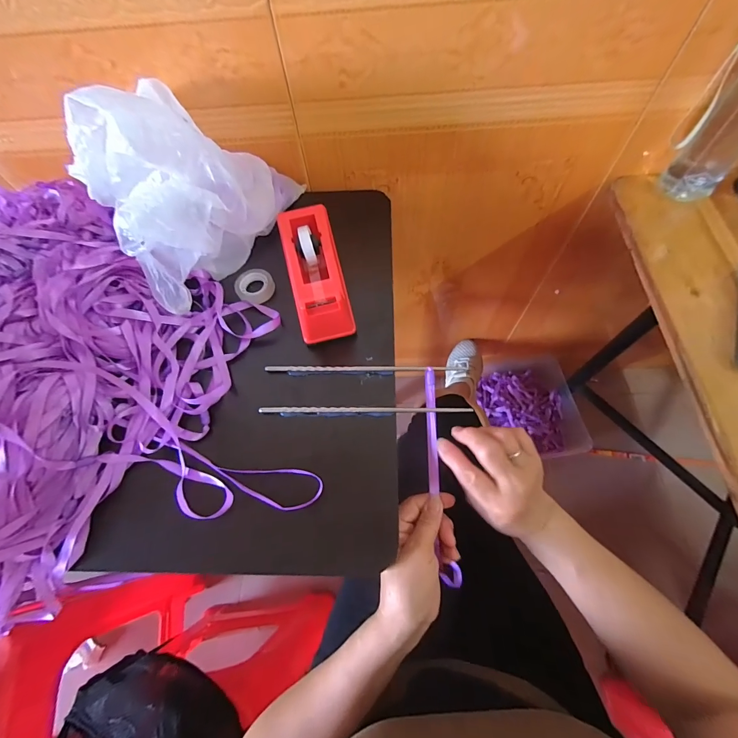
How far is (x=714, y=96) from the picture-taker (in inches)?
16.77

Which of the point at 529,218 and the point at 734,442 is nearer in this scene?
the point at 734,442

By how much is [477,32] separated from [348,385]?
40.7 centimetres

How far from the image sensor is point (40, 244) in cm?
44.1

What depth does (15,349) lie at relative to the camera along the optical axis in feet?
1.190

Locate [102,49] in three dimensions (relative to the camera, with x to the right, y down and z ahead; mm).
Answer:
(-299, -358, 395)

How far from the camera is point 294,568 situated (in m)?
0.344

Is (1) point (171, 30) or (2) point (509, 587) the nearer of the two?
(1) point (171, 30)

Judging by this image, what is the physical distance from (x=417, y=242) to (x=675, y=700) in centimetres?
64.0

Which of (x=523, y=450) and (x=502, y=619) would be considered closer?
(x=523, y=450)

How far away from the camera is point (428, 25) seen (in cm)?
37.5

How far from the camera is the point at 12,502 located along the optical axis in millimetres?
322

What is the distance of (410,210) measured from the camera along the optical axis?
58.6 centimetres

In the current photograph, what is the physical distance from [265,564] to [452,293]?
2.289 feet

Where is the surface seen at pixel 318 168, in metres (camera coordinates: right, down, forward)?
(-0.075, -0.297, 0.521)

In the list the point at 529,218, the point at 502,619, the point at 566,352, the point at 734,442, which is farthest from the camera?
the point at 566,352

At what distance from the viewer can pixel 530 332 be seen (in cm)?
98.8

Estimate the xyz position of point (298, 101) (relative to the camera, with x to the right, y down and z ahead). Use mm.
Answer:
(-89, -338, 445)

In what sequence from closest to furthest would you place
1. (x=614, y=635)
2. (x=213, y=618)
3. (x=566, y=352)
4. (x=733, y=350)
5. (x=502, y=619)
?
(x=614, y=635), (x=733, y=350), (x=502, y=619), (x=213, y=618), (x=566, y=352)

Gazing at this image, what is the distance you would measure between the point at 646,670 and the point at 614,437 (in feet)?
3.350

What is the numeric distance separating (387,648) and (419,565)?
72 millimetres

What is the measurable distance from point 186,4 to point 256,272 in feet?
0.889

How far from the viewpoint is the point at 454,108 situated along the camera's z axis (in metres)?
0.450
